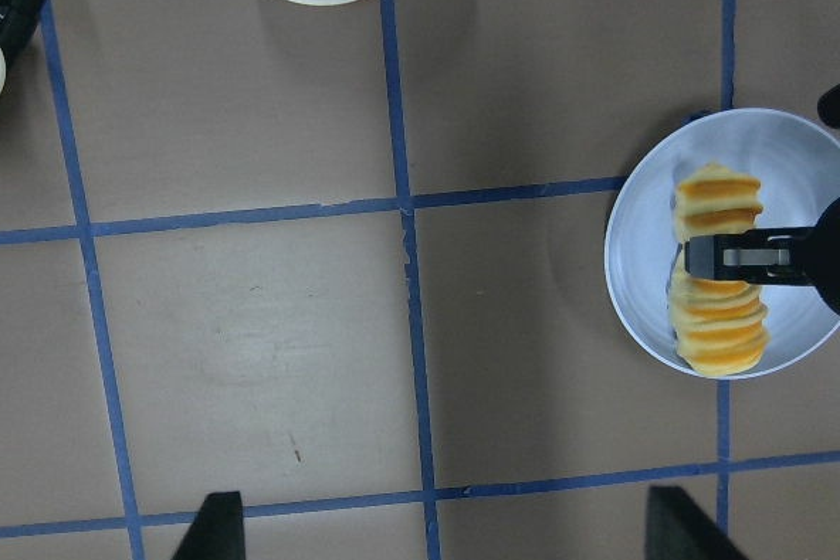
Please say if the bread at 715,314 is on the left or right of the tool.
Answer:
Right, as far as I can tell.
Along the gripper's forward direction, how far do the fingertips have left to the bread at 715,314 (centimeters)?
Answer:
It's 28.9 centimeters.
